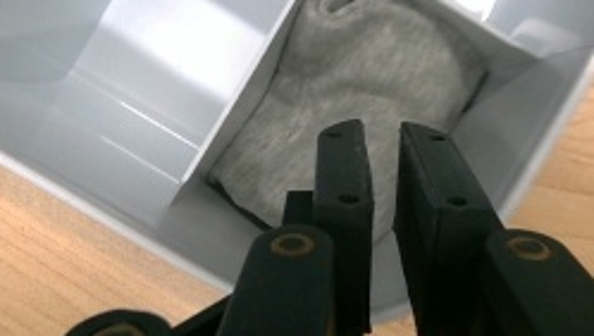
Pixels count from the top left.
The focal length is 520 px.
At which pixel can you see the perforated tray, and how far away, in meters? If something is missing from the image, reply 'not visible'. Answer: not visible
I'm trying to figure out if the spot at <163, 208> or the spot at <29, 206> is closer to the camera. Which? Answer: the spot at <163, 208>
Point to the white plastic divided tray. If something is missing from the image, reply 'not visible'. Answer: <108, 15>
